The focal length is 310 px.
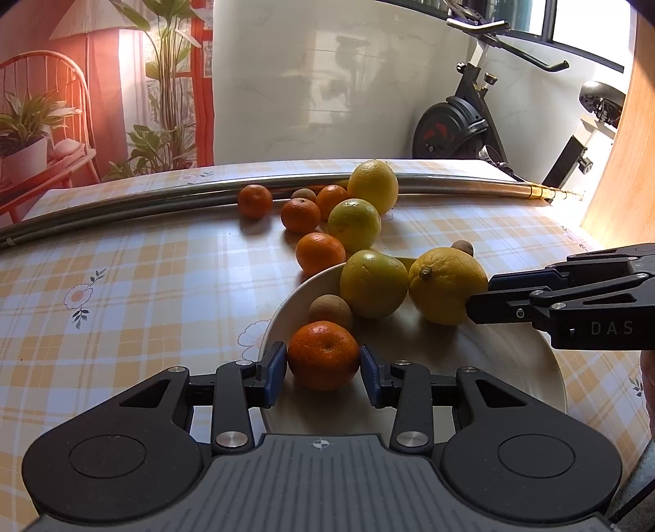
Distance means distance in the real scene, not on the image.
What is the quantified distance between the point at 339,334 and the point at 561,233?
0.440m

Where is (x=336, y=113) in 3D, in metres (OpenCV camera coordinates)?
(0.068, -0.778, 1.311)

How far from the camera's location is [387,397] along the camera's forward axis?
0.320 ft

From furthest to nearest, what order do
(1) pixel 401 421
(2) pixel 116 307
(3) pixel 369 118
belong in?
(3) pixel 369 118
(2) pixel 116 307
(1) pixel 401 421

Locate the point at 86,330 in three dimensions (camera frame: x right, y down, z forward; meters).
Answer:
(-0.178, 0.040, 0.178)

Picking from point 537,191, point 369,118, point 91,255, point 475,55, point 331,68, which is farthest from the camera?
point 369,118

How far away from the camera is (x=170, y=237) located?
10.76 inches

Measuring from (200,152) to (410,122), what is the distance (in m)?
1.060

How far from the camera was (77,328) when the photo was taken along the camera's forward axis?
177mm

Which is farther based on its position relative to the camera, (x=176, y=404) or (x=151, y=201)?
(x=151, y=201)

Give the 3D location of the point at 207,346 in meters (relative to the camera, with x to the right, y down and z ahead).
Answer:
(-0.075, 0.046, 0.187)

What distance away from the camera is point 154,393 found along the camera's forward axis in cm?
8.0

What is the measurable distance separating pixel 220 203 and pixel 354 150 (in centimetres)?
131.7

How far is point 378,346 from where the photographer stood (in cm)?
19.4

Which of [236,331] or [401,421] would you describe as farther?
[236,331]

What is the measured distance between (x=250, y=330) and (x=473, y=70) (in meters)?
1.298

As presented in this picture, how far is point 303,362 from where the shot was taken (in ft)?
0.441

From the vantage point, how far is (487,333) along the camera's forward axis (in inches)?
7.94

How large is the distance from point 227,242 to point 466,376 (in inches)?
9.42

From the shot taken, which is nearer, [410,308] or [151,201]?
[410,308]

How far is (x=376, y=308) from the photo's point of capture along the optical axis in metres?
0.189

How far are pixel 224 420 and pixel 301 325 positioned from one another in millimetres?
117

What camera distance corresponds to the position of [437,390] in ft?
0.296
